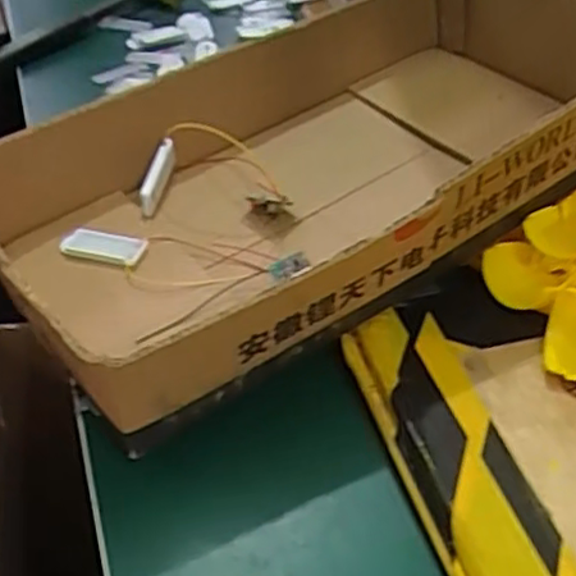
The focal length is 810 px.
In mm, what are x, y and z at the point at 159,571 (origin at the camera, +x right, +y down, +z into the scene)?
(-61, 135, 383)

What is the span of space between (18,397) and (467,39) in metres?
0.52

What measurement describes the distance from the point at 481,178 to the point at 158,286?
0.20 meters

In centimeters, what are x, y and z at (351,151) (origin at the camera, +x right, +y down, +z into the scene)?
(4.4, -9.4, 55.9)

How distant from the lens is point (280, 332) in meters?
0.41

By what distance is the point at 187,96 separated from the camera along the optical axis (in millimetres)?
549

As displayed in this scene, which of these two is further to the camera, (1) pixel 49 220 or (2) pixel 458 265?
(1) pixel 49 220

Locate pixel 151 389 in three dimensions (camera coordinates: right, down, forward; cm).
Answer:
(-6.5, 4.8, 38.2)

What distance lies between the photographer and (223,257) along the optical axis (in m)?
0.52

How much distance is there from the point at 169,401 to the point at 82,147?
8.67 inches

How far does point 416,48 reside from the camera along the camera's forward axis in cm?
67.8

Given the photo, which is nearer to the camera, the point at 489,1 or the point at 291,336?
the point at 291,336

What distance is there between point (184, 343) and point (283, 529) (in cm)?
11.0

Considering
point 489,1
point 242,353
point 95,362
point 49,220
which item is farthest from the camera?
point 489,1

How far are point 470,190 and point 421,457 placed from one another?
0.15m

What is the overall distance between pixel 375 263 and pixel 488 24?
1.079 feet

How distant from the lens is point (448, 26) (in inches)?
26.76

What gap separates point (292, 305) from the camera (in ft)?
1.33

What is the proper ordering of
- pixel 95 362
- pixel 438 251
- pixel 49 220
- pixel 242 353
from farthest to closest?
pixel 49 220, pixel 438 251, pixel 242 353, pixel 95 362

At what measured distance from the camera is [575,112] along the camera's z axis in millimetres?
476

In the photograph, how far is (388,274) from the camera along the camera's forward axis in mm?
446

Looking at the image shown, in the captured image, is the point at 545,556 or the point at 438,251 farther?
the point at 438,251

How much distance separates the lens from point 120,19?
2.545 feet
